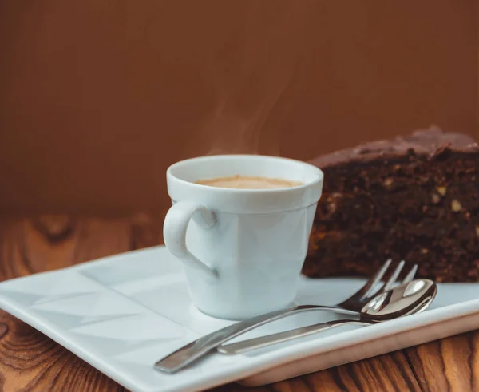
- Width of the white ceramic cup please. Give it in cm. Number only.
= 7.4
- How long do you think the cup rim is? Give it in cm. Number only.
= 7.3
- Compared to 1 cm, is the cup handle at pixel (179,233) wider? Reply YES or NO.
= YES
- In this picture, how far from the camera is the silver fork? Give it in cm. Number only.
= 45.8
